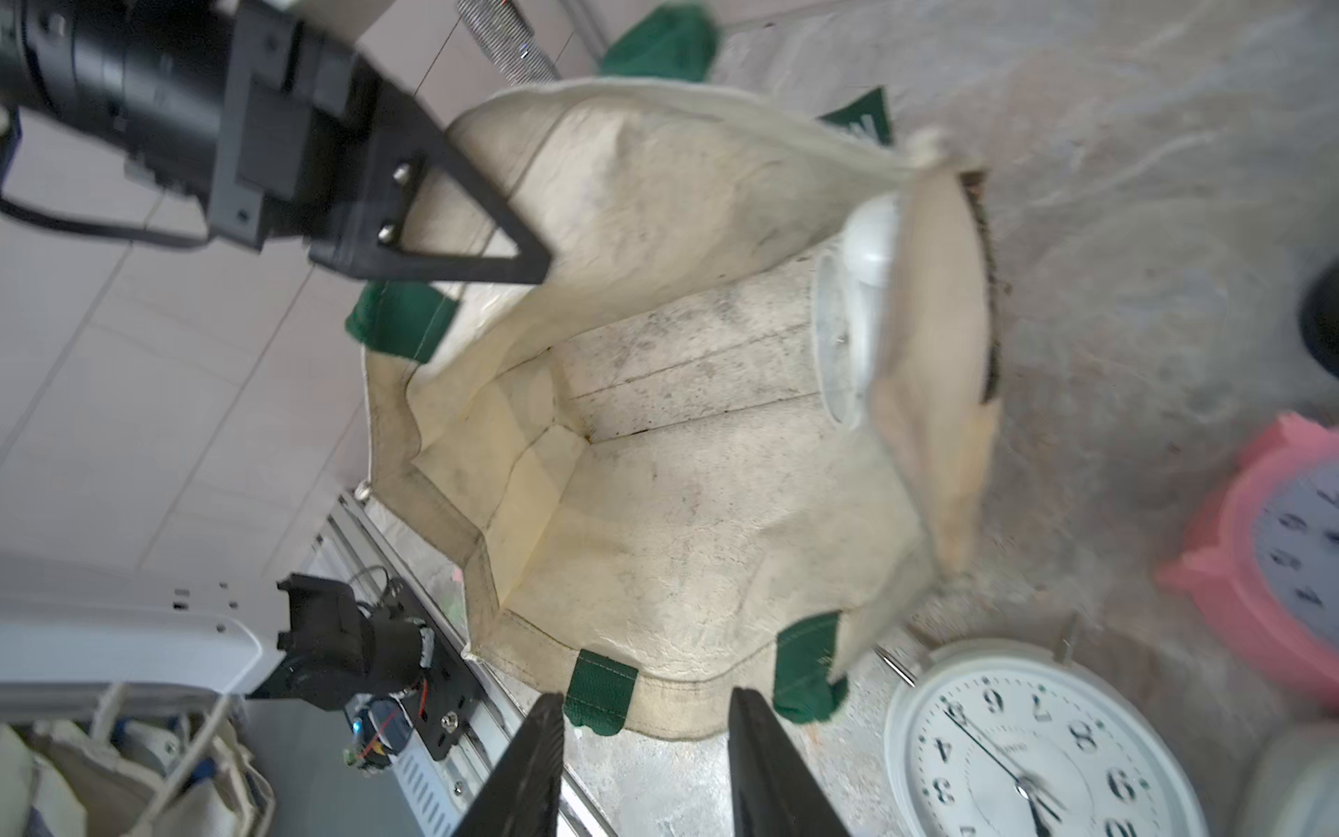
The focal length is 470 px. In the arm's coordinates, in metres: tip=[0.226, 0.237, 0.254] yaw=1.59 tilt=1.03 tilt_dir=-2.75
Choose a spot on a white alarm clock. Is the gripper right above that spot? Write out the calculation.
White alarm clock: pixel (1020, 751)
Where the gripper would land: (814, 701)
Gap right in the image ~ 0.069 m
Gap up in the image ~ -0.018 m
Image right, in the arm's axes = (cos(yaw), sin(yaw)) = (cos(1.59), sin(1.59)) = (-0.019, 1.000)
Image up, in the arm's axes = (-sin(yaw), cos(yaw)) = (-1.000, -0.019)
Move = gap right * image right + gap up * image up = 0.069 * (-0.019, 1.000) + (-0.018) * (-1.000, -0.019) = (0.017, 0.069) m
Goal = tip + move = (0.226, 0.237) + (0.017, 0.069) = (0.243, 0.306) m
Distance to move = sqrt(0.017**2 + 0.069**2) = 0.071 m
Lined up (within 0.02 m)? 0.071 >= 0.02, so no
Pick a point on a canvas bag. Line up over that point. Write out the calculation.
Canvas bag: pixel (690, 542)
Where the gripper would land: (814, 701)
Gap right in the image ~ -0.105 m
Gap up in the image ~ 0.100 m
Image right, in the arm's axes = (cos(yaw), sin(yaw)) = (cos(1.59), sin(1.59)) = (-0.019, 1.000)
Image up, in the arm's axes = (-sin(yaw), cos(yaw)) = (-1.000, -0.019)
Move = gap right * image right + gap up * image up = -0.105 * (-0.019, 1.000) + 0.100 * (-1.000, -0.019) = (-0.098, -0.107) m
Goal = tip + move = (0.226, 0.237) + (-0.098, -0.107) = (0.128, 0.130) m
Distance to move = sqrt((-0.098)**2 + (-0.107)**2) = 0.145 m
Already lined up (within 0.02 m)? 0.145 >= 0.02, so no
